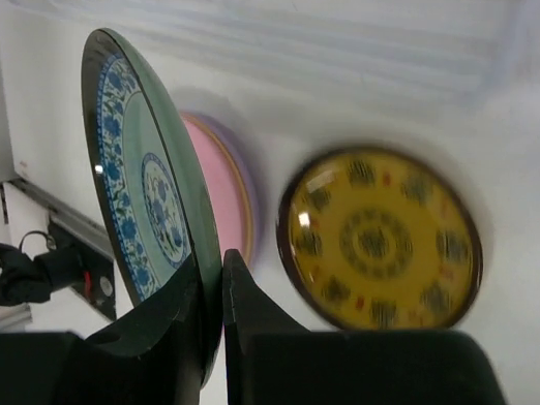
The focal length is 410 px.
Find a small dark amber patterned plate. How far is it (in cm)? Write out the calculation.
Location: (379, 240)
Edges: (277, 239), (477, 235)
Span in pixels = sqrt((477 - 277)^2 + (239 - 235)^2) = 200 px
Physical span: about 14.6 cm
Depth = focal length * physical span / span in pixels = 410 * 14.6 / 200 = 29.9 cm
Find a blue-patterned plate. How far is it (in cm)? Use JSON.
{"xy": [144, 162], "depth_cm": 19.5}
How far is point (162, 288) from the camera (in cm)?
10.2
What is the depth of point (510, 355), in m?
0.254
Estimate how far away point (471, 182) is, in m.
0.247
